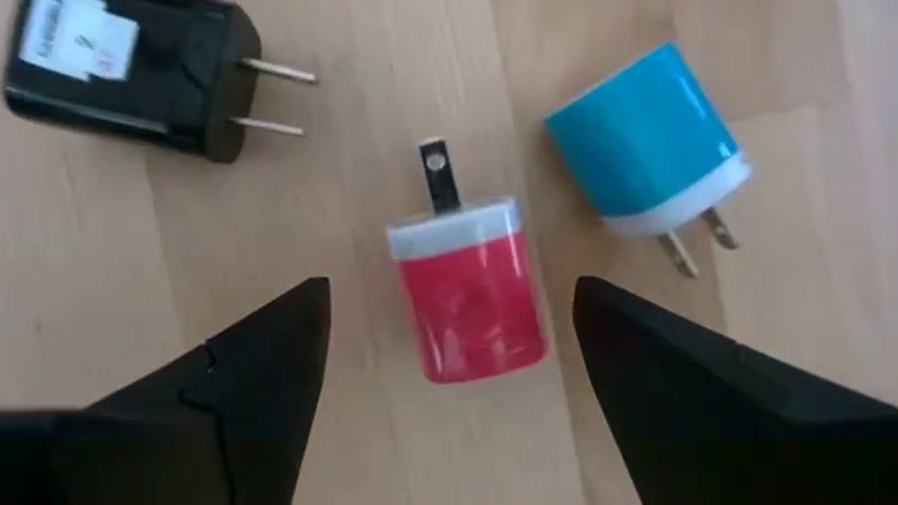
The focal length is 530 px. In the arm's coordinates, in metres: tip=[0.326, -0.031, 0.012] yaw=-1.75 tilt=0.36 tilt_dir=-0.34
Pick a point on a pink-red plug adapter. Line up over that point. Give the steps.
Pink-red plug adapter: pixel (466, 287)
Going straight down, the gripper lands at: (461, 300)
Offset right in the image ≈ 0.000 m
Offset up in the image ≈ 0.003 m
Image right, in the arm's axes = (cos(yaw), sin(yaw)) = (cos(-1.75), sin(-1.75)) = (-0.178, -0.984)
Image up, in the arm's axes = (-sin(yaw), cos(yaw)) = (0.984, -0.178)
Move = offset right × image right + offset up × image up = 0.000 × (-0.178, -0.984) + 0.003 × (0.984, -0.178) = (0.003, -0.001) m
New position = tip + move = (0.326, -0.031) + (0.003, -0.001) = (0.329, -0.032) m
Length of the move = √(0.003² + (-0.001)²) = 0.003 m
Lined up before the move (within 0.02 m)? 0.003 < 0.02, so yes
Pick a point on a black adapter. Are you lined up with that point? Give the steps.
Black adapter: pixel (128, 60)
Going straight down, the gripper lands at: (461, 300)
Offset right in the image ≈ -0.063 m
Offset up in the image ≈ 0.045 m
Image right, in the arm's axes = (cos(yaw), sin(yaw)) = (cos(-1.75), sin(-1.75)) = (-0.178, -0.984)
Image up, in the arm's axes = (-sin(yaw), cos(yaw)) = (0.984, -0.178)
Move = offset right × image right + offset up × image up = -0.063 × (-0.178, -0.984) + 0.045 × (0.984, -0.178) = (0.055, 0.054) m
New position = tip + move = (0.326, -0.031) + (0.055, 0.054) = (0.381, 0.023) m
Length of the move = √(0.055² + 0.054²) = 0.077 m
Lined up (within 0.02 m)? 0.077 ≥ 0.02, so no
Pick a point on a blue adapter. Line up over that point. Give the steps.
Blue adapter: pixel (648, 141)
Going straight down, the gripper lands at: (461, 300)
Offset right in the image ≈ 0.040 m
Offset up in the image ≈ 0.034 m
Image right, in the arm's axes = (cos(yaw), sin(yaw)) = (cos(-1.75), sin(-1.75)) = (-0.178, -0.984)
Image up, in the arm's axes = (-sin(yaw), cos(yaw)) = (0.984, -0.178)
Move = offset right × image right + offset up × image up = 0.040 × (-0.178, -0.984) + 0.034 × (0.984, -0.178) = (0.026, -0.045) m
New position = tip + move = (0.326, -0.031) + (0.026, -0.045) = (0.352, -0.076) m
Length of the move = √(0.026² + (-0.045)²) = 0.052 m
Lined up before the move (within 0.02 m)? 0.052 ≥ 0.02, so no
